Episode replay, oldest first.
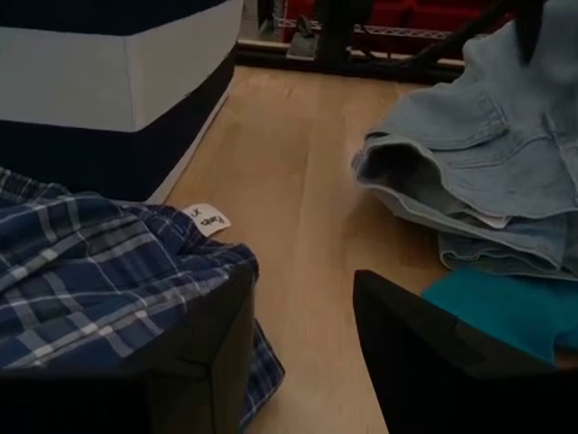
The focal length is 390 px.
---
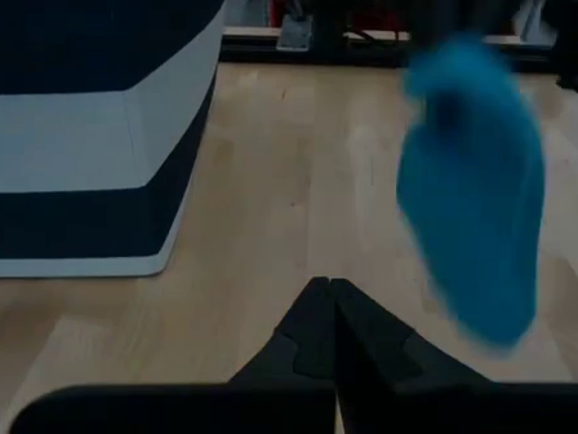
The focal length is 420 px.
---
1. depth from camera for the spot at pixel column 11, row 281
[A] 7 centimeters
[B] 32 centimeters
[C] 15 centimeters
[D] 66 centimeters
B
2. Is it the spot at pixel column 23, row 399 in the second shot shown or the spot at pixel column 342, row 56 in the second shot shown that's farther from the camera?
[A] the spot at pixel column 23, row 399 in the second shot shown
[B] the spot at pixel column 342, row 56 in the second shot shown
B
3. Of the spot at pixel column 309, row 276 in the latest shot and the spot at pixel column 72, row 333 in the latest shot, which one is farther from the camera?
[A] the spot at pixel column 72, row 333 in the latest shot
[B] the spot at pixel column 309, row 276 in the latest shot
B
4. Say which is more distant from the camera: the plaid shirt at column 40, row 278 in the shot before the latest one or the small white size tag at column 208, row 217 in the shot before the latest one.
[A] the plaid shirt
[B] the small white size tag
B
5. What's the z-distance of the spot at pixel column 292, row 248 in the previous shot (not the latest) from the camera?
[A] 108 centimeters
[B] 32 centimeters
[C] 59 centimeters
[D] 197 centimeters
B
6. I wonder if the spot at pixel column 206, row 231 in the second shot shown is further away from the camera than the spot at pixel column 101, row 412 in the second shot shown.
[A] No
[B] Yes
B
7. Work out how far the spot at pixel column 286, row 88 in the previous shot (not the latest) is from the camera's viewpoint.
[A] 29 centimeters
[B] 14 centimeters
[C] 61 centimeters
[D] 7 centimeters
C
